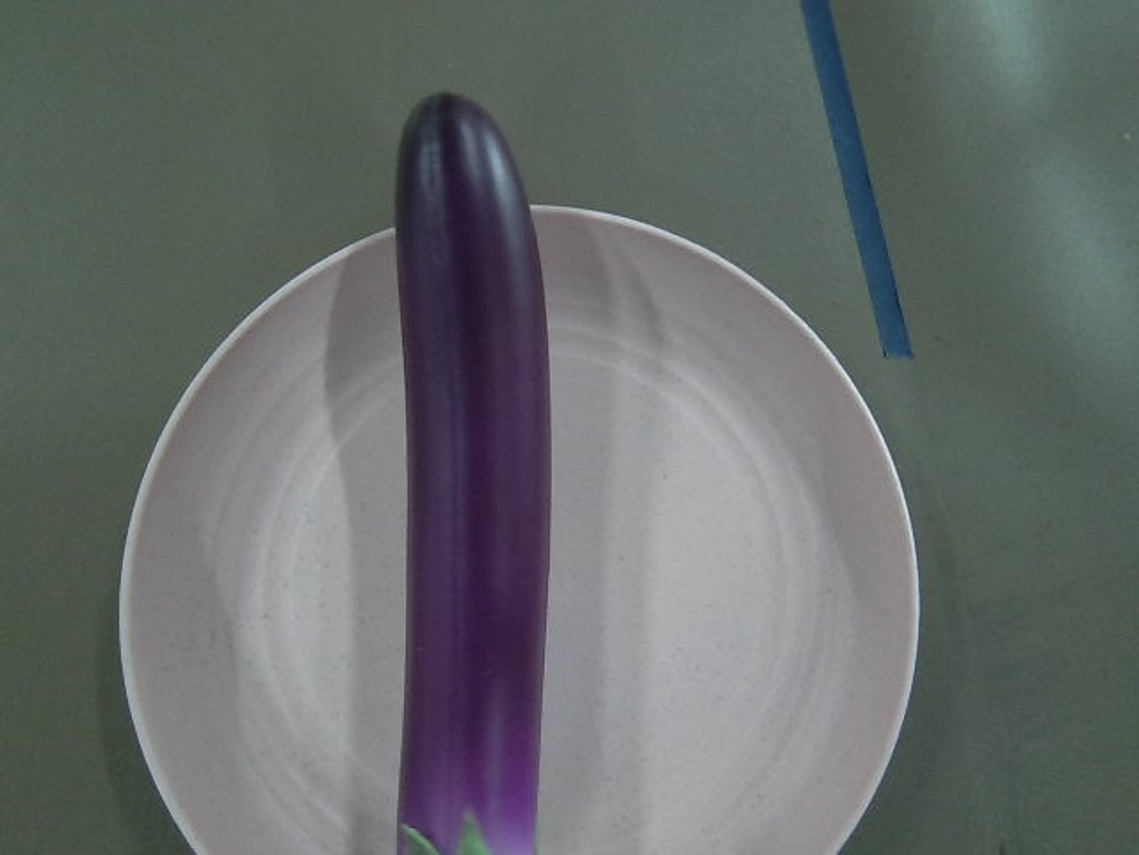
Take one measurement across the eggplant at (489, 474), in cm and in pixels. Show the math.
True span ≈ 4.0 cm
Endpoints: (409, 474), (551, 474)
Span in the image = 551 - 409 = 142 px
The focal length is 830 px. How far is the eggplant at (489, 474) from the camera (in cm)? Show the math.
Distance from the camera = focal length · true span / span in the image = 830 · 4.0 / 142 = 23.4 cm
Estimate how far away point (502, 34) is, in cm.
29.4
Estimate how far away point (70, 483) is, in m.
0.260
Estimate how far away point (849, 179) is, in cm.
29.7
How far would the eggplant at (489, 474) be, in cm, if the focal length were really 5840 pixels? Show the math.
Distance from the camera = focal length · true span / span in the image = 5840 · 4.0 / 142 = 164.5 cm
